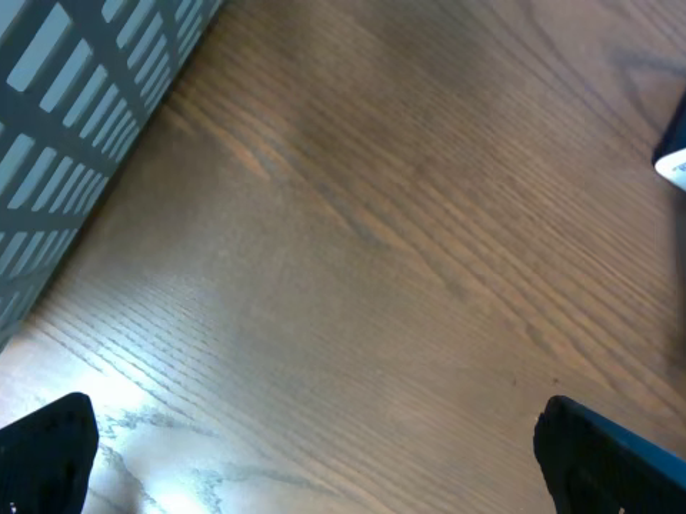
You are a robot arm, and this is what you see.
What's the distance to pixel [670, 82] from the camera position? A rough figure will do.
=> 42 cm.
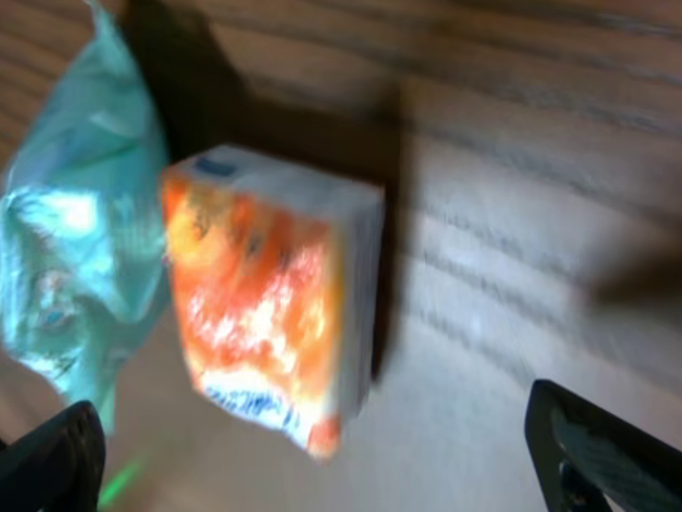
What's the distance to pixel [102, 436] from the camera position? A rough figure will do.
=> 9 cm.
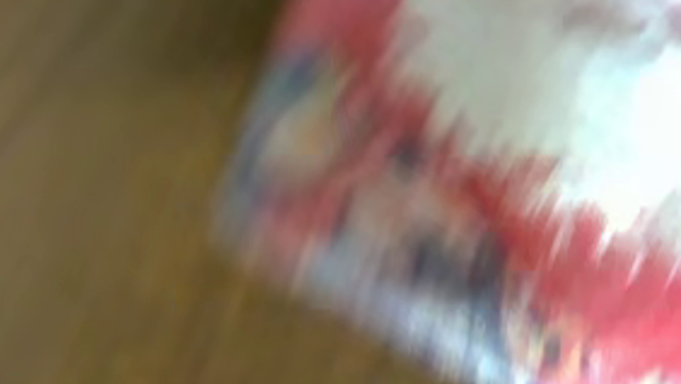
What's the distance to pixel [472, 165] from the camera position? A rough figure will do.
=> 13 cm.
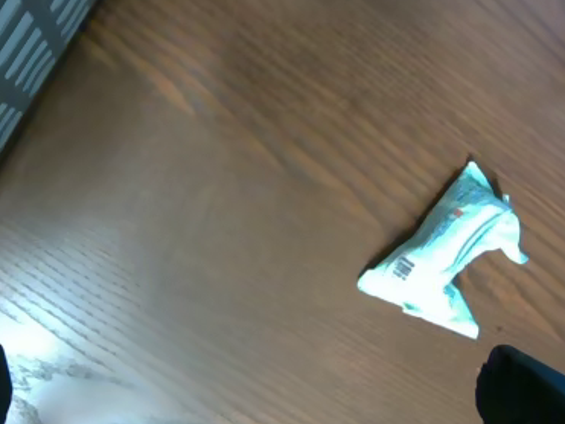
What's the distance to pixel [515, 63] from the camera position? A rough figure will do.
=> 40 cm.
